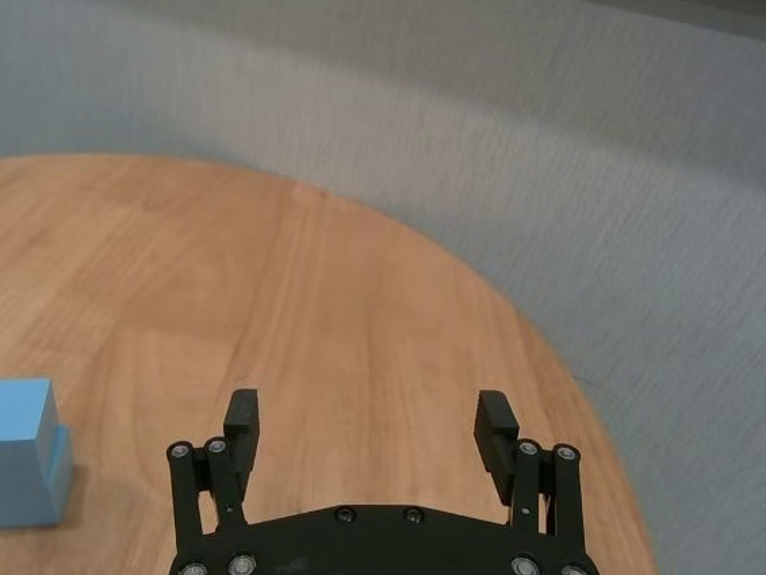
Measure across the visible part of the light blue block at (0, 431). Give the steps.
True span: about 4.2 cm
Edges: (0, 380), (0, 490)
Apparent span = 490 - 380 = 110 px
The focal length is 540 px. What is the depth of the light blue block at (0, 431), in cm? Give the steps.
Depth = focal length * true span / apparent span = 540 * 4.2 / 110 = 20.6 cm
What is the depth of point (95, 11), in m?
0.517
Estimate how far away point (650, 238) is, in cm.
44.3
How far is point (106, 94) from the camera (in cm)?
56.2
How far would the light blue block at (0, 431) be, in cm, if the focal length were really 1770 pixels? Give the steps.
Depth = focal length * true span / apparent span = 1770 * 4.2 / 110 = 67.6 cm
